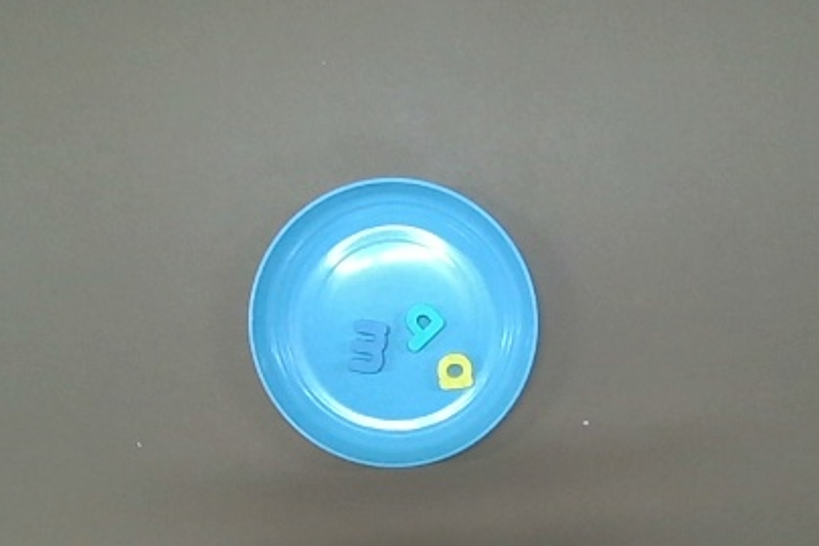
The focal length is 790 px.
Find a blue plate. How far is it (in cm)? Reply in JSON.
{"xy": [391, 298], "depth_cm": 55.1}
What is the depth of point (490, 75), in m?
0.537
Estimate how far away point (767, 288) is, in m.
0.548
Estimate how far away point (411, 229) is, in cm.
54.5
